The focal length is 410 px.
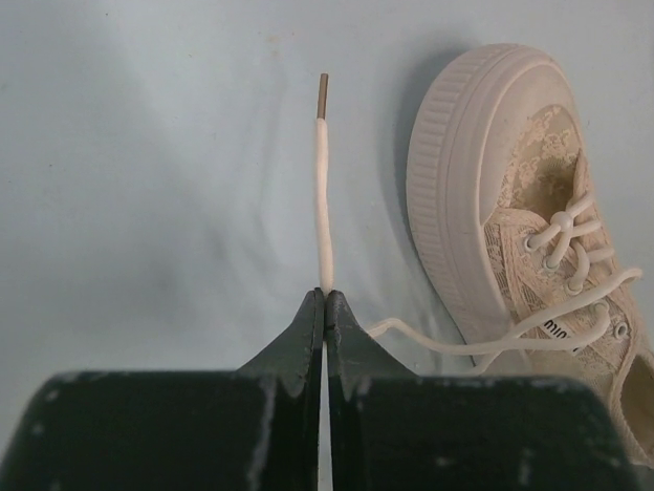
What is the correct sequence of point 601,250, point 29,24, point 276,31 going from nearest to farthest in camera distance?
point 29,24
point 276,31
point 601,250

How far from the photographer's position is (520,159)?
200 mm

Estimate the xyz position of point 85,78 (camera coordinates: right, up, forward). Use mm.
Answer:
(-88, 61, 149)

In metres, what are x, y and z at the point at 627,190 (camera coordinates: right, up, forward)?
(0.231, 0.042, 0.310)

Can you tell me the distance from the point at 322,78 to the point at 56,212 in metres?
0.123

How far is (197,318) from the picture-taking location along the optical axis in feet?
0.594

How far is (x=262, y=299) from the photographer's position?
0.193 m

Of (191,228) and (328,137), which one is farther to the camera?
(328,137)

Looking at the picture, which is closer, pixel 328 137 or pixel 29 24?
pixel 29 24

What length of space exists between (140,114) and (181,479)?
0.518ft

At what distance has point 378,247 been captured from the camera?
21.7 cm

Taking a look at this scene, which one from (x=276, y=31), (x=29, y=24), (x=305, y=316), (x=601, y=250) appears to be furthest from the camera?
(x=601, y=250)

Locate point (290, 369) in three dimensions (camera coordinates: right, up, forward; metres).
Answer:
(-0.007, -0.024, 0.079)

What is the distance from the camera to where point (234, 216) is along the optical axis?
0.181 meters

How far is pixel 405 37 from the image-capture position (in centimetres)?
20.4

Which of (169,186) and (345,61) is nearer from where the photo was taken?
(169,186)

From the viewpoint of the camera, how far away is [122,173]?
0.521 ft

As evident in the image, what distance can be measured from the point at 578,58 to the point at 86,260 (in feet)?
0.996

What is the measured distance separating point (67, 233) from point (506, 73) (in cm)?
19.0

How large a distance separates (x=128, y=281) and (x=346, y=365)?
0.121m

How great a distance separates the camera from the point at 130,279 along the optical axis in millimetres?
166

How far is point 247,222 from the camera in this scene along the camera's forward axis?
18.4 centimetres
